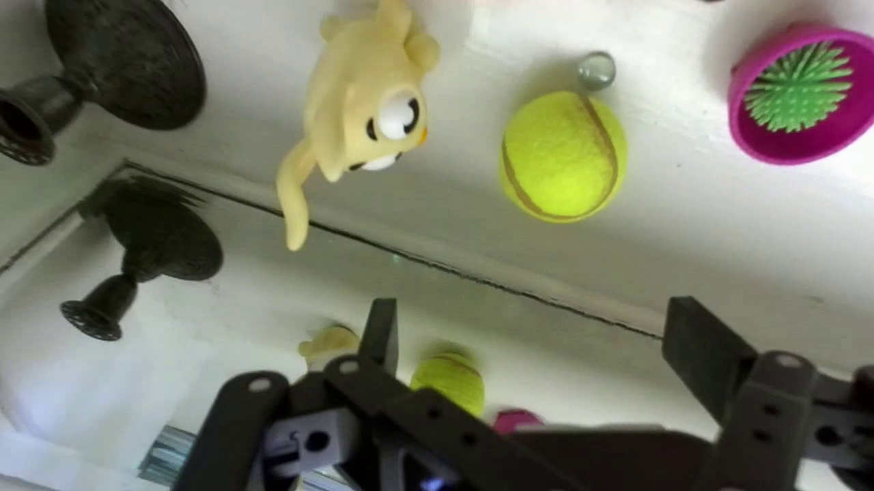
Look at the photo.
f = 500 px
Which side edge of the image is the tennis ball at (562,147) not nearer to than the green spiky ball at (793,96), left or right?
Right.
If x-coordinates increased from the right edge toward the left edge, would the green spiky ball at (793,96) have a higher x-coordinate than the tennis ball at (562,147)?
No.
